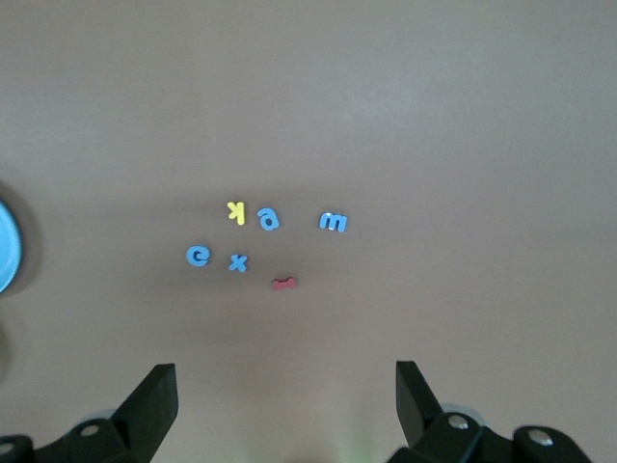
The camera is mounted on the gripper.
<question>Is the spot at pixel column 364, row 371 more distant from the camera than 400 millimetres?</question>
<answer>yes</answer>
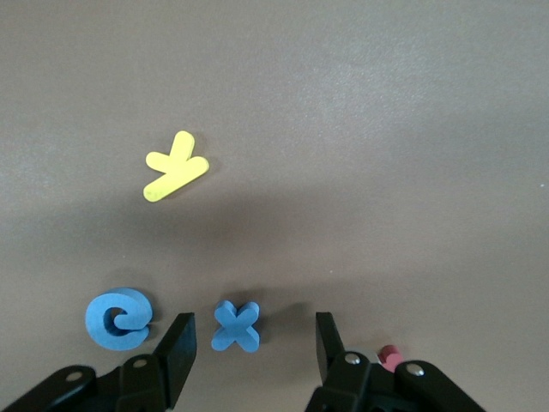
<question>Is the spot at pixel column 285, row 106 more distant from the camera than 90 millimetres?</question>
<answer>yes</answer>
